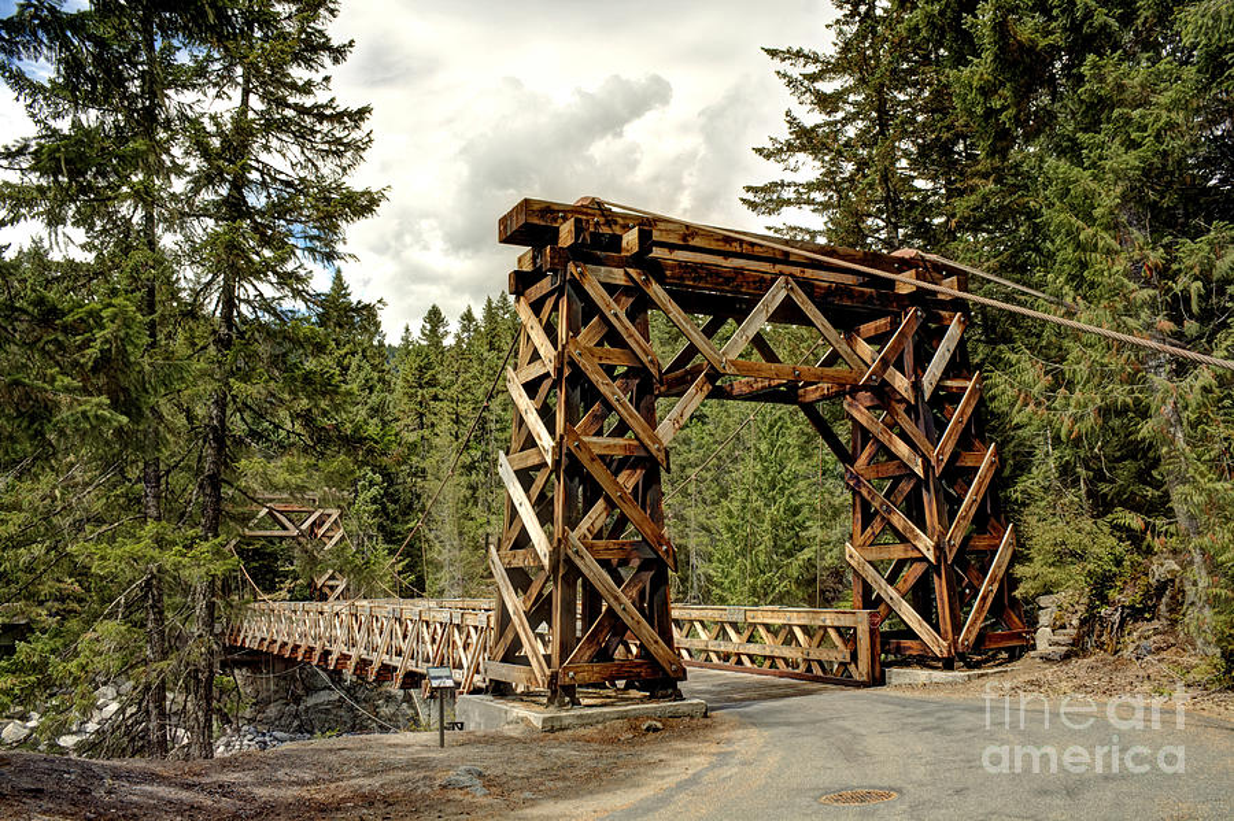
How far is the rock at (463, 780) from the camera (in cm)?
580.9
